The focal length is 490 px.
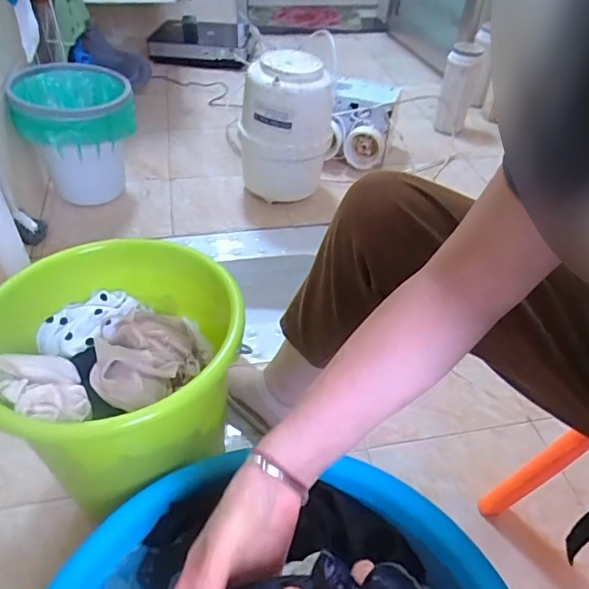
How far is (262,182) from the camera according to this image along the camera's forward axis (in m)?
1.266

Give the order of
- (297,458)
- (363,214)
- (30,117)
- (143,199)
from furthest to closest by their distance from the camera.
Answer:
1. (143,199)
2. (30,117)
3. (363,214)
4. (297,458)

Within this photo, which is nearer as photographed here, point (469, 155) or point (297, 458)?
point (297, 458)

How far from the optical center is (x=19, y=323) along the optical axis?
67.0 cm

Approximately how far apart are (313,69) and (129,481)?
3.248 ft

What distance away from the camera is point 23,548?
678 mm

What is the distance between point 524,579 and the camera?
0.678 meters

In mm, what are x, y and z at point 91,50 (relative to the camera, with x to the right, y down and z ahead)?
(-639, -767, 1554)

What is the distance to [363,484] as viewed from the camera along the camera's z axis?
22.95 inches

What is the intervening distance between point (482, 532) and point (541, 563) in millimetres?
85

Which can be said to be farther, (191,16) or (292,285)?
(191,16)

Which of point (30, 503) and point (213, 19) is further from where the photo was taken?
point (213, 19)

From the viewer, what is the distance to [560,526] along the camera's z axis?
721 mm

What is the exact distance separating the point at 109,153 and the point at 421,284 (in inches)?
41.99

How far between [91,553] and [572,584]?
63.1 centimetres

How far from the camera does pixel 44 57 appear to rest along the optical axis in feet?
4.864

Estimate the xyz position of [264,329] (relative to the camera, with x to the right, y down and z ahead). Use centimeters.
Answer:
(-6.1, 7.2, 100.9)

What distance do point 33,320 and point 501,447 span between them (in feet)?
2.471

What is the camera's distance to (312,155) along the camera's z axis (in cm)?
124.6

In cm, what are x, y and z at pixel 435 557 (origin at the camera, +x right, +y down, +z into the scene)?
(15.8, 29.4, 55.1)

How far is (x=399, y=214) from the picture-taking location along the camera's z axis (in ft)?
1.681

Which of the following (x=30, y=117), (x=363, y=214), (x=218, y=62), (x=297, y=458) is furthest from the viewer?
(x=218, y=62)

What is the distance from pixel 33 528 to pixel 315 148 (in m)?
0.977
